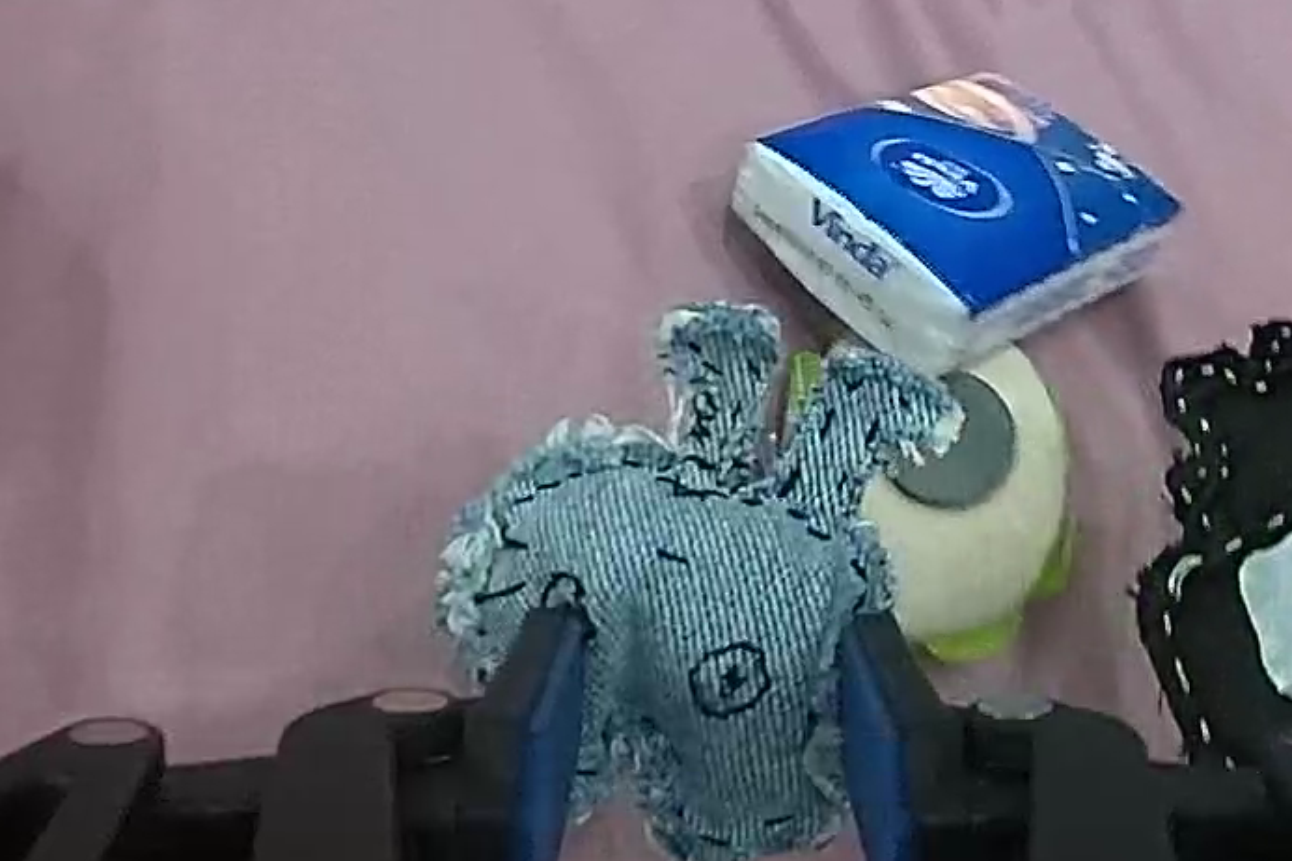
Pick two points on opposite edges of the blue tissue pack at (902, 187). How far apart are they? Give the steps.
True size ~ 5.6 cm
Endpoints: (806, 121), (1080, 308)
Size in the image = sqrt((1080 - 806)**2 + (308 - 121)**2) = 332 px
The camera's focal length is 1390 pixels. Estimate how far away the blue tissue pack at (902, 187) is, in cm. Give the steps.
Distance = focal length * true size / size in the image = 1390 * 5.6 / 332 = 23.4 cm
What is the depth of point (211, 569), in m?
0.211
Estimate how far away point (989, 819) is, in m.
0.098
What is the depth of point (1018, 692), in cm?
23.0
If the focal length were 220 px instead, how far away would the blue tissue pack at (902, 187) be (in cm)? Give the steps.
Distance = focal length * true size / size in the image = 220 * 5.6 / 332 = 3.7 cm
